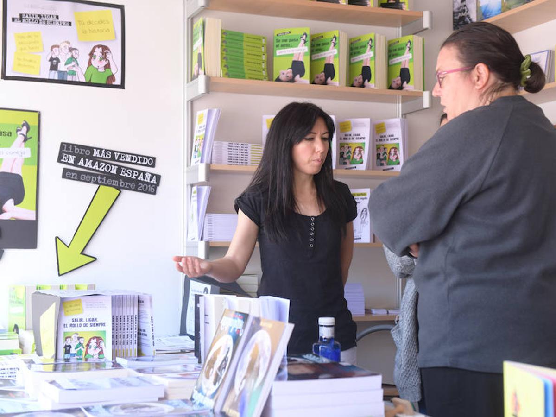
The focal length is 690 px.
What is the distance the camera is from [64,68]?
3.20 metres

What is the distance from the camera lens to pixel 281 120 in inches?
99.7

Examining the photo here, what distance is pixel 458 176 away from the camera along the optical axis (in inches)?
58.4

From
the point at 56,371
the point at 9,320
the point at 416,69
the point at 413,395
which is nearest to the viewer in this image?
the point at 56,371

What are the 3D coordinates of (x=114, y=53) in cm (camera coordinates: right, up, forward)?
(-78, 74, 328)

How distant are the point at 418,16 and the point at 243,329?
8.77ft

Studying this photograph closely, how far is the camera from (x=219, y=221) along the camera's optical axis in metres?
3.20

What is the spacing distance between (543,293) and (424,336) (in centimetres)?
28

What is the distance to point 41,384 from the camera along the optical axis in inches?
61.6

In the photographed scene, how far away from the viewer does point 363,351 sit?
11.9 feet

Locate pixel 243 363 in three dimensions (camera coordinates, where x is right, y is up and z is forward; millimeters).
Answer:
(-66, -301, 1331)

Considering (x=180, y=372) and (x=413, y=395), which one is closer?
(x=180, y=372)

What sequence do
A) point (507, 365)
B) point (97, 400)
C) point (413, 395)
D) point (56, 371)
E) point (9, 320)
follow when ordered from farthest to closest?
point (9, 320)
point (413, 395)
point (56, 371)
point (97, 400)
point (507, 365)

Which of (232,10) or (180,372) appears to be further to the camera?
(232,10)

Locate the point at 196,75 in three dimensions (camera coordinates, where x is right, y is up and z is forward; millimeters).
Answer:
(-388, 632, 3266)

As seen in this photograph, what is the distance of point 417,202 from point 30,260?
2.14 m

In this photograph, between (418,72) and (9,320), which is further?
(418,72)

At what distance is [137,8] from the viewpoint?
10.9ft

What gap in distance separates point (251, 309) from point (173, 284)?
5.98 feet

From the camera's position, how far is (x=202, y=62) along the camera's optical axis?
10.5ft

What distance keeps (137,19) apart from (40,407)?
2273 millimetres

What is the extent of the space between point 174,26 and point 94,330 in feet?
6.00

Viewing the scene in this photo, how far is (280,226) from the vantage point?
236 centimetres
